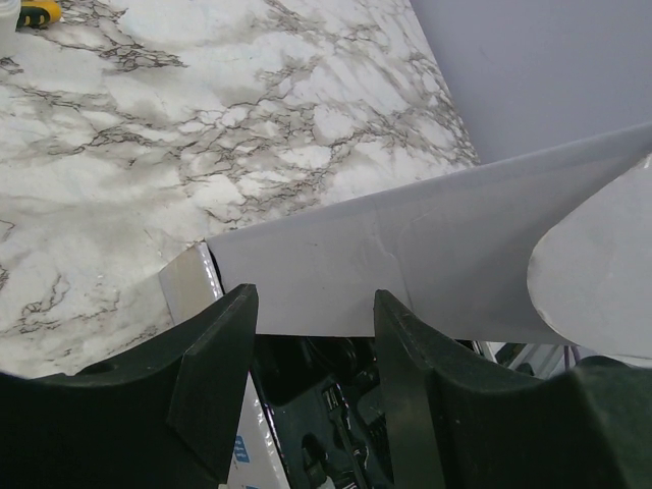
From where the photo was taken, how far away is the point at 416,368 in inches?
2.99

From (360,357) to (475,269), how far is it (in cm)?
18.2

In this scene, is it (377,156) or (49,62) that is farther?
(377,156)

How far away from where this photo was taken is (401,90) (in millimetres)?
604

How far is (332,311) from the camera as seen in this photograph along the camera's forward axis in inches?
6.72

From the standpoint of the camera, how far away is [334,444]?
0.247 metres

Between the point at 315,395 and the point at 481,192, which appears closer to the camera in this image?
the point at 481,192

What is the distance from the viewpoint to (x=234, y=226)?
0.314 m

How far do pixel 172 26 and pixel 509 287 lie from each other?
1.161 ft

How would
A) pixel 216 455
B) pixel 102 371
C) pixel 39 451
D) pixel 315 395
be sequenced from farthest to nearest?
pixel 315 395, pixel 216 455, pixel 102 371, pixel 39 451

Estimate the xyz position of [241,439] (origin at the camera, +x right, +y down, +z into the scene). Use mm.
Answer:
(-49, 107, 222)

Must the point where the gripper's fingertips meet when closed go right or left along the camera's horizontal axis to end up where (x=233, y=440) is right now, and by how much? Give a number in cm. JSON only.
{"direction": "left", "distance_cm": 2.2}

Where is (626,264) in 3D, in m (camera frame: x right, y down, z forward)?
(0.069, 0.003, 0.091)

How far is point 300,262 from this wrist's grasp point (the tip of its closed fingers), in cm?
3.1

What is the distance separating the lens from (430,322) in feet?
0.463

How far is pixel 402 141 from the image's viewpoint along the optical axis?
55.2cm

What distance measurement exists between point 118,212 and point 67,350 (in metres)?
0.090

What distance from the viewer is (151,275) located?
0.257 m

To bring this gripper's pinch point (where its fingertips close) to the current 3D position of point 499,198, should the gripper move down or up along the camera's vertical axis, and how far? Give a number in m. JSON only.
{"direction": "up", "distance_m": 0.033}

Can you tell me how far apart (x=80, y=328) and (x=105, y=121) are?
0.141 m

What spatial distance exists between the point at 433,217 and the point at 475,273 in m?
0.022

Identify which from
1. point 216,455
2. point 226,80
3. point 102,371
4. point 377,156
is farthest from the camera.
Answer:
point 377,156

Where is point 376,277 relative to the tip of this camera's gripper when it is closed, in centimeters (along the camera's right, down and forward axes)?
(2.4, -0.8, 0.2)

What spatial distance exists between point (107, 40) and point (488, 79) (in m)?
0.648

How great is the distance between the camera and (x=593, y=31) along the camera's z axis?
0.617 meters

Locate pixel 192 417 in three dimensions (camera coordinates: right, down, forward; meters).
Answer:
(-0.028, 0.034, 0.081)
